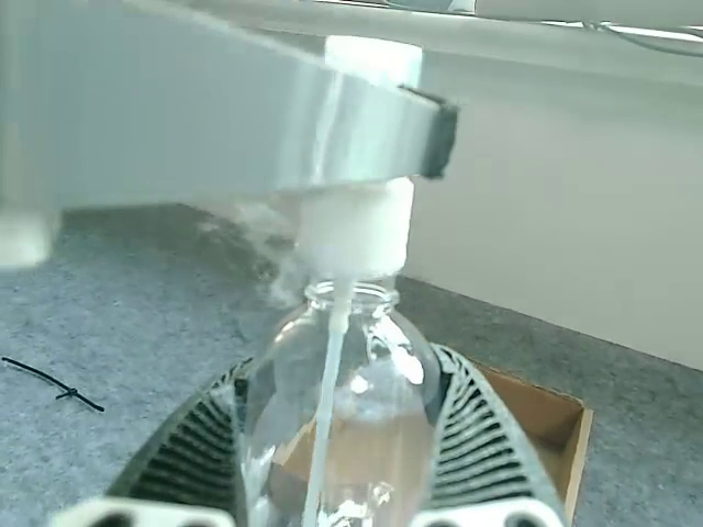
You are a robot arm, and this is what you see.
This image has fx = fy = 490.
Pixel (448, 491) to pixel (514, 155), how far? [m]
0.419 meters.
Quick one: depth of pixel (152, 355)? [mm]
410 millimeters.
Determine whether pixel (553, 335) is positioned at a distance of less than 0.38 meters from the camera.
Nope.
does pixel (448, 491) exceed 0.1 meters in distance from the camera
Nope.
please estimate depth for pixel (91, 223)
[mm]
625 millimeters.
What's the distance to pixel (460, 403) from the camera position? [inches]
4.0 inches.
